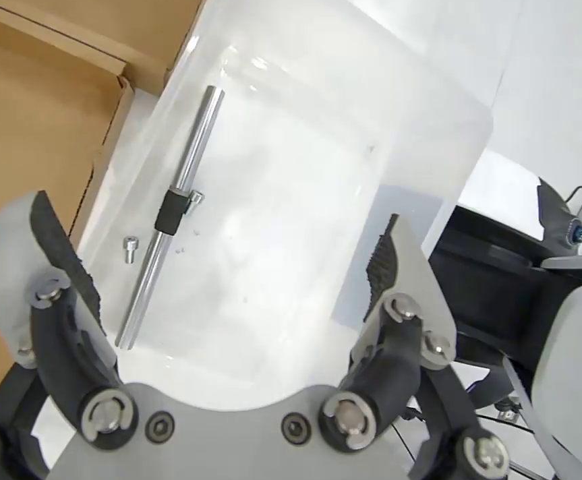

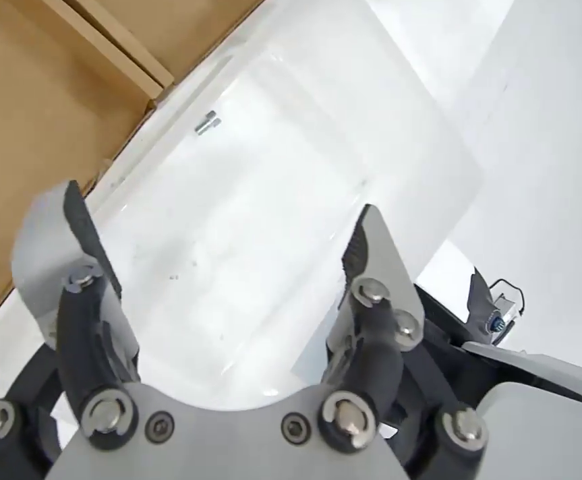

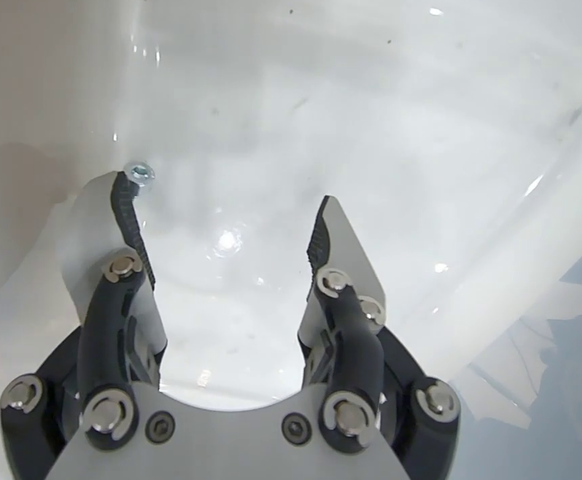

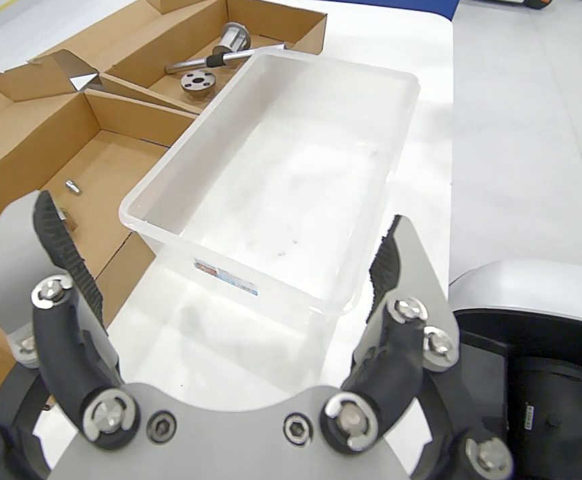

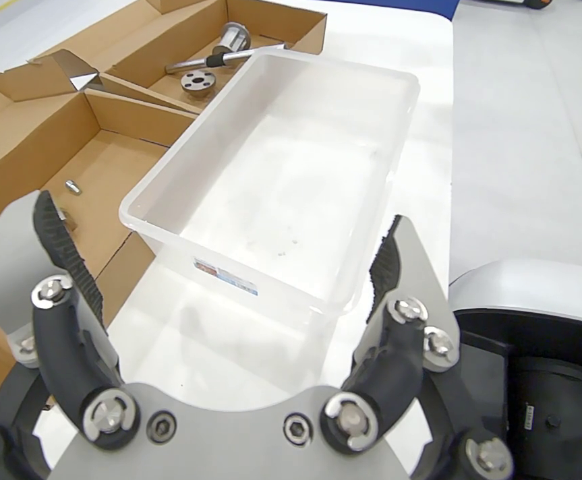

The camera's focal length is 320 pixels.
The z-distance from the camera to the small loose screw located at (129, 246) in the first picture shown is 24.7 centimetres.
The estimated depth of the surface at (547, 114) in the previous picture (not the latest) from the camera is 146.2 centimetres.
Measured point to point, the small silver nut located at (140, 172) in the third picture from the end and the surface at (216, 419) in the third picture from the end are 10.3 centimetres apart.
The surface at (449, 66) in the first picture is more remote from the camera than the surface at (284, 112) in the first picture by 77.5 centimetres.
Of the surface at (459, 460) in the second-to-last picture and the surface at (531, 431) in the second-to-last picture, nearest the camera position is the surface at (459, 460) in the second-to-last picture.
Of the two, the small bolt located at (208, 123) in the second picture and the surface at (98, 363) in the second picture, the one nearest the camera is the surface at (98, 363) in the second picture.
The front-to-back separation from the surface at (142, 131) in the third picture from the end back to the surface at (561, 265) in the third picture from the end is 6.7 centimetres.
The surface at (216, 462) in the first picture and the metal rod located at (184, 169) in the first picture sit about 22.7 centimetres from each other.
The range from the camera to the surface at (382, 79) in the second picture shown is 32.4 centimetres.
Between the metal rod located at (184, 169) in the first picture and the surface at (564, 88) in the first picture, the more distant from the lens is the surface at (564, 88) in the first picture.
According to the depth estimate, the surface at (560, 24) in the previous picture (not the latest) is 193.0 centimetres from the camera.
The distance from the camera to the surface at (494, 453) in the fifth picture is 7.6 centimetres.
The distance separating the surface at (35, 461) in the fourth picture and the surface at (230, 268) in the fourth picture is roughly 18.0 centimetres.
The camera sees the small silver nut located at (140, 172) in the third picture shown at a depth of 12.8 centimetres.
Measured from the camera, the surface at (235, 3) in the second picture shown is 23.7 centimetres away.
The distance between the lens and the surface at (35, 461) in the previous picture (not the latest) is 6.6 centimetres.
